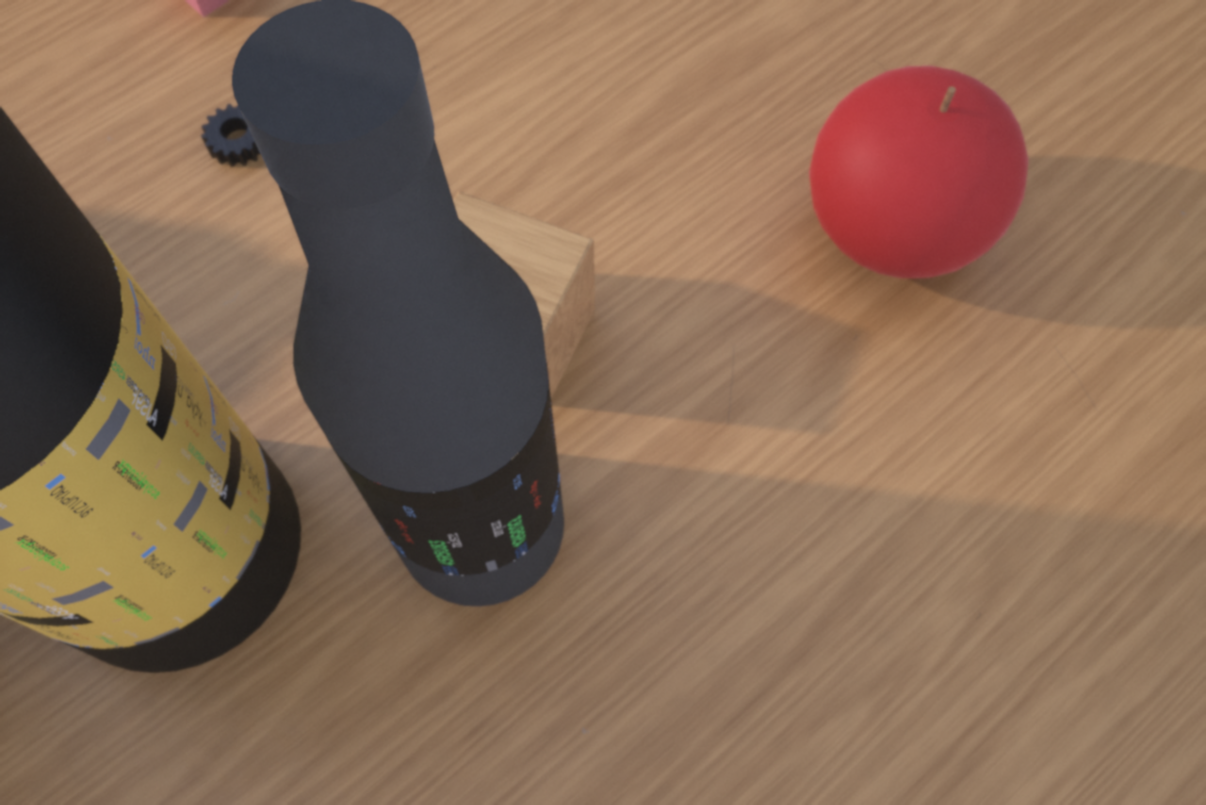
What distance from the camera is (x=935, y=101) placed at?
0.370 m

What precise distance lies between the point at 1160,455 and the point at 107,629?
1.176 feet

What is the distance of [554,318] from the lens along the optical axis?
1.184 ft

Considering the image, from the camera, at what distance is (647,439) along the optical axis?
1.297 feet

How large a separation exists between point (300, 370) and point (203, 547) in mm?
86

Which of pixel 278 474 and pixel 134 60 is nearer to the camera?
pixel 278 474

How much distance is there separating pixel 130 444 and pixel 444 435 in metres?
0.075

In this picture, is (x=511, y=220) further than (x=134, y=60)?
No

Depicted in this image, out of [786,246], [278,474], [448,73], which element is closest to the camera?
[278,474]

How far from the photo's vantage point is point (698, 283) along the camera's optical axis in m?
0.423

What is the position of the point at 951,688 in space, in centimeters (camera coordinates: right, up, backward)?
(11.6, -9.5, -35.7)

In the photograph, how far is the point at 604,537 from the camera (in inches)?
14.94

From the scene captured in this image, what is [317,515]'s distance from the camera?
383 millimetres

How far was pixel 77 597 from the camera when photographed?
0.278m

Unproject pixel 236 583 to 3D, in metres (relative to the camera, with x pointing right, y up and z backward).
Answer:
(-0.114, -0.056, -0.333)

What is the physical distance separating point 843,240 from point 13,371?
0.923 ft

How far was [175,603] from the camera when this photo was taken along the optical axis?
31.1 centimetres
